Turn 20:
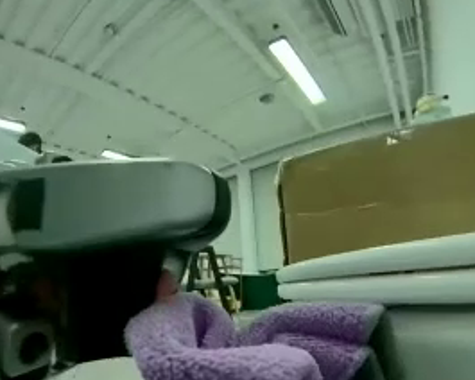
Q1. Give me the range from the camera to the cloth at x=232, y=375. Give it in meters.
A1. around 0.05 m

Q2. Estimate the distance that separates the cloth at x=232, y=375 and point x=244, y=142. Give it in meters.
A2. around 4.98 m

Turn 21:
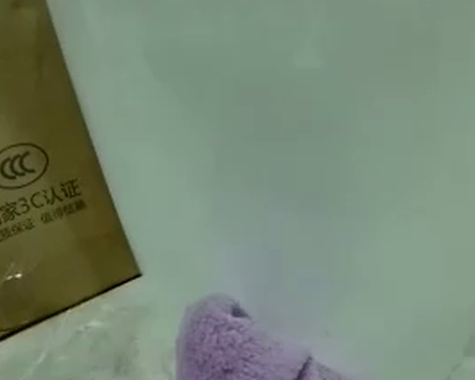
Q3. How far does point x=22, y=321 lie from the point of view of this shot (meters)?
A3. around 0.23 m

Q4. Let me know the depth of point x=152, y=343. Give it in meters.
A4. around 0.21 m

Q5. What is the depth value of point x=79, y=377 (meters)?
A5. around 0.18 m

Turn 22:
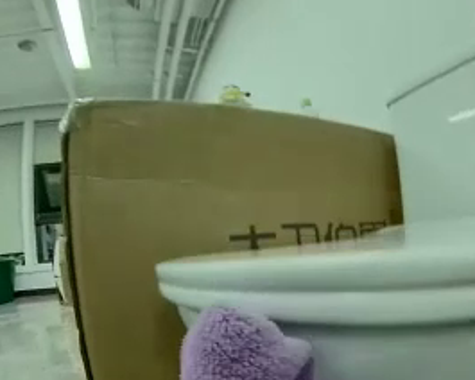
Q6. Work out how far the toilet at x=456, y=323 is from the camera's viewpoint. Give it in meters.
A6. around 0.06 m

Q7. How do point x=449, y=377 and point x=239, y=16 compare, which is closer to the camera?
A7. point x=449, y=377

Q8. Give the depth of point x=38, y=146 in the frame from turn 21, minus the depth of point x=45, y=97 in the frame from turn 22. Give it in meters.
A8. -3.36 m

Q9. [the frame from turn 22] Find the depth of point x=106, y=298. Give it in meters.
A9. around 0.33 m

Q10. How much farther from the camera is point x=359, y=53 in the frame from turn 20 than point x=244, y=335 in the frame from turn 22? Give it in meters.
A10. 3.03 m

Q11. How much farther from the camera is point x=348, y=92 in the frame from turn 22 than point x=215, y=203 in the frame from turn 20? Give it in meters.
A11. 0.93 m

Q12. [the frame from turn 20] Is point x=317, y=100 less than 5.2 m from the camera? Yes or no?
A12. yes

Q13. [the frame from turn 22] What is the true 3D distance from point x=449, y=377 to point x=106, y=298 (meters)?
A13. around 0.38 m

